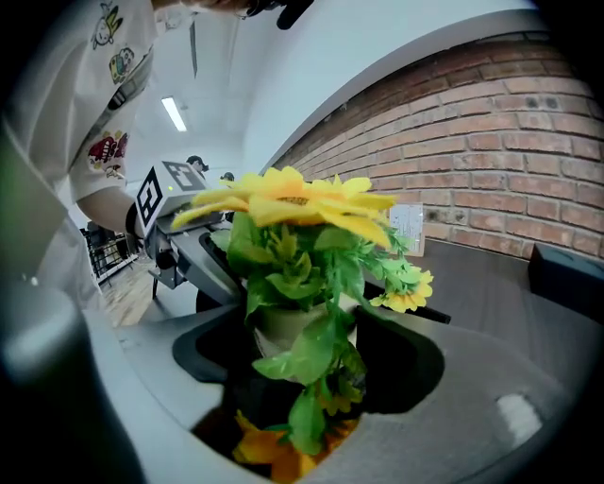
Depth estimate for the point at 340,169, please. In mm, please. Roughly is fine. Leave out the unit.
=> 782
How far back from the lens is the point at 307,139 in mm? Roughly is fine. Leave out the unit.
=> 979
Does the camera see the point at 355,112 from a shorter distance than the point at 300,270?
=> No.
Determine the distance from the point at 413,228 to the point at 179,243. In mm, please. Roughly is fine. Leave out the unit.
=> 451
